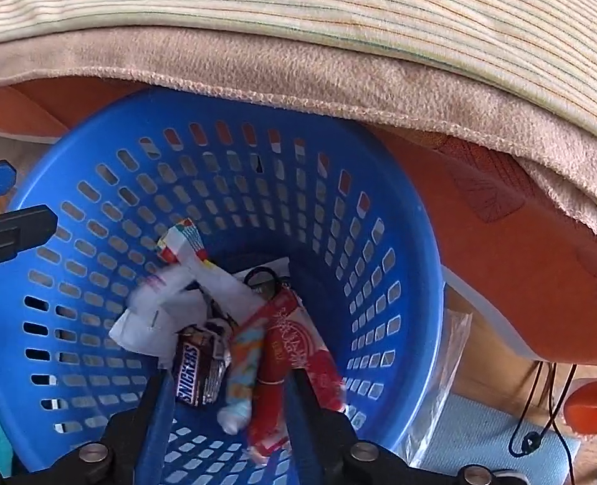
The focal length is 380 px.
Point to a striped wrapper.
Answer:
[181,234]

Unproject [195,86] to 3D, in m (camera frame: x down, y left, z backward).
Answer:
(-0.064, 0.039, -0.143)

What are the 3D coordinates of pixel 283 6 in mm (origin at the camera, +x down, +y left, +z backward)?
(-100, 2, -141)

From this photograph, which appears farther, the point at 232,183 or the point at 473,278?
the point at 232,183

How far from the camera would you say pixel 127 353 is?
12.30 inches

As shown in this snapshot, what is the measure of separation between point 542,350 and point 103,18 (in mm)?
365

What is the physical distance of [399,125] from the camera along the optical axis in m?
0.128

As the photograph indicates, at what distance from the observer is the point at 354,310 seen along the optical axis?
317 millimetres

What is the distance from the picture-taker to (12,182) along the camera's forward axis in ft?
0.492

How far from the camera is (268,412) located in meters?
0.248

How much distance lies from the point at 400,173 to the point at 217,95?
0.090 meters

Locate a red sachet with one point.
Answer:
(273, 384)

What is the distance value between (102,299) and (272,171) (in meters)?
0.173

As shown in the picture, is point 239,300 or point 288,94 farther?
point 239,300

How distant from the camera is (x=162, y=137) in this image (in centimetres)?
23.8

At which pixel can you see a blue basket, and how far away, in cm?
(393,240), 19.1 cm

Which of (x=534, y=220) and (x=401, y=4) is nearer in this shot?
(x=401, y=4)

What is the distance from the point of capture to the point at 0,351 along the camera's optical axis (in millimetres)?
163

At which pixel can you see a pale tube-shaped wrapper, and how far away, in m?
(243, 373), 0.297 m

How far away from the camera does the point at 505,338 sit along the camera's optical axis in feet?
0.966

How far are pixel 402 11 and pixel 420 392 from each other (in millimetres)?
157
